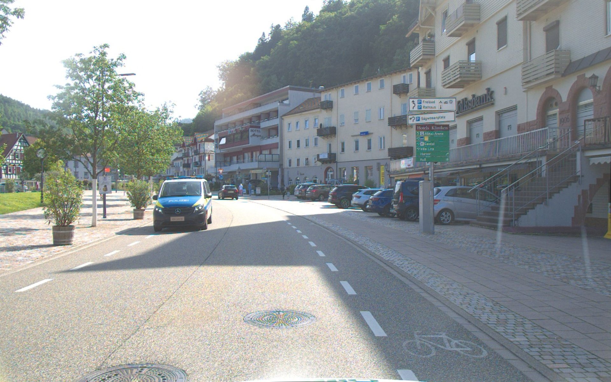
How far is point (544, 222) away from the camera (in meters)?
17.6

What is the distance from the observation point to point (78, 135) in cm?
2221

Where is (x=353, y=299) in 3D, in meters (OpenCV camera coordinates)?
(0.61, 1.50, 7.23)

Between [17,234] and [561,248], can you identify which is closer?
[561,248]

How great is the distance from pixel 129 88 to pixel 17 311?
16749 mm

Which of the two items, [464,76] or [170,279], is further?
[464,76]

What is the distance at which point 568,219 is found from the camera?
17.7 metres

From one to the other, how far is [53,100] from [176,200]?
21.4 ft

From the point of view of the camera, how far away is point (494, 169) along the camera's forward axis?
79.5 ft

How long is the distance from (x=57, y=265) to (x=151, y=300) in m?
5.02

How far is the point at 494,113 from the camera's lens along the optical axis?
29.7 m

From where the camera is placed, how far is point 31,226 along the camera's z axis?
68.5ft

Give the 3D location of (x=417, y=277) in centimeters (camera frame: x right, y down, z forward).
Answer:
(190, 150, 911)

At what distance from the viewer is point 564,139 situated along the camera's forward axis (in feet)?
66.1

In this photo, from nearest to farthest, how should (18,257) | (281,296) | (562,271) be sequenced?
(281,296) → (562,271) → (18,257)

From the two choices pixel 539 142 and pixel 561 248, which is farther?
pixel 539 142

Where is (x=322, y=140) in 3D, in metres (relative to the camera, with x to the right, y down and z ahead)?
(1.87, -6.79, 77.22)

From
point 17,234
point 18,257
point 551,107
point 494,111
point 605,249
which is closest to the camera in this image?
point 18,257

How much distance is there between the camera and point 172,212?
18.6 m

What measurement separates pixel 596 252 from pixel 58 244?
46.3 ft

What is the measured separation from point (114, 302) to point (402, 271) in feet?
17.2

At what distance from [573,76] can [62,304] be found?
2225 cm

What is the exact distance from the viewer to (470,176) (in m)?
32.6
